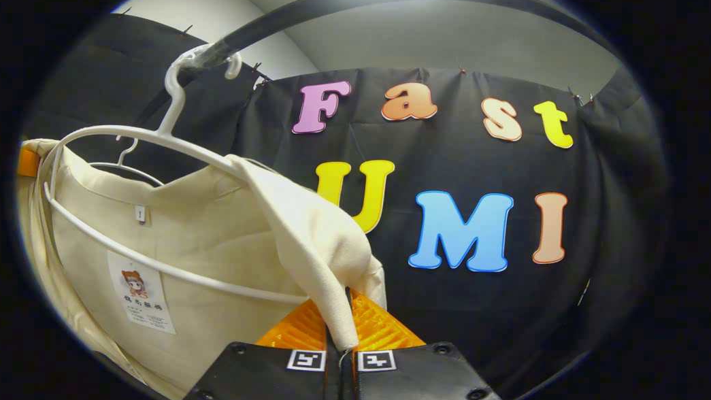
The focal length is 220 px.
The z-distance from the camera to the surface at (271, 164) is 0.859m.
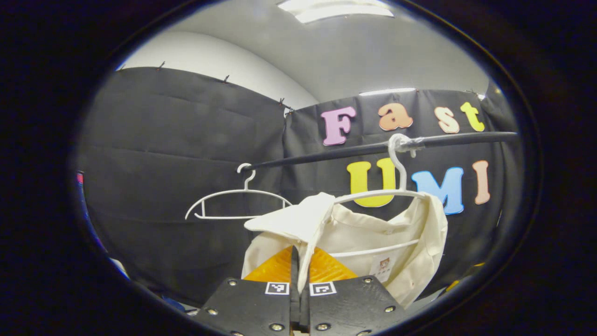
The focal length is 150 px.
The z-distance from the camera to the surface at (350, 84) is 2.126m.
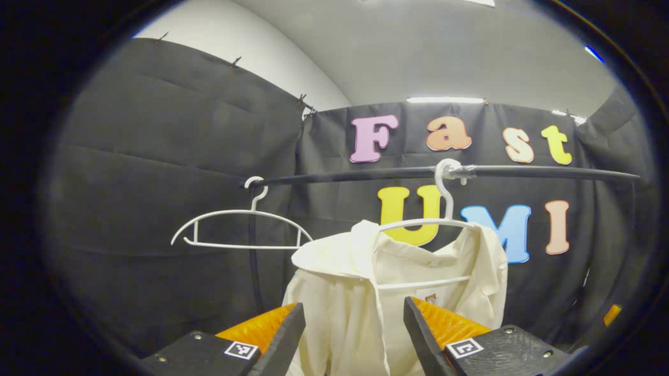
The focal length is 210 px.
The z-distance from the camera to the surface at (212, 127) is 0.825m.
